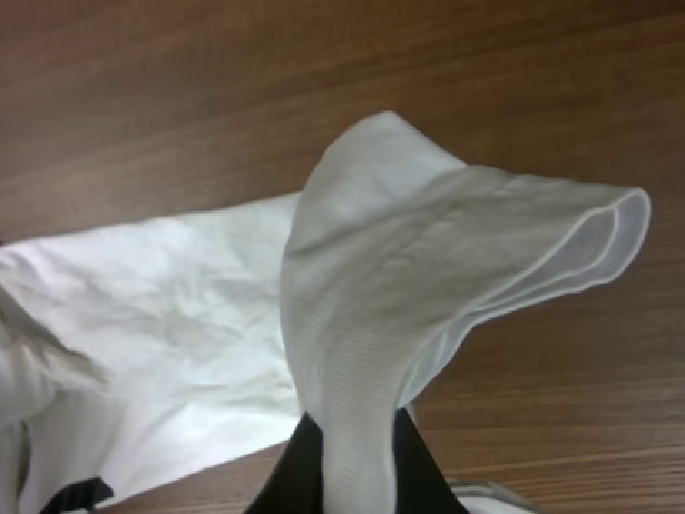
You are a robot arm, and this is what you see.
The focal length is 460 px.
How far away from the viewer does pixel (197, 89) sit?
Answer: about 323 mm
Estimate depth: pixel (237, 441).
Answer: about 342 mm
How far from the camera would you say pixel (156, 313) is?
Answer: about 348 mm
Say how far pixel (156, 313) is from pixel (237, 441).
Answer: about 112 mm
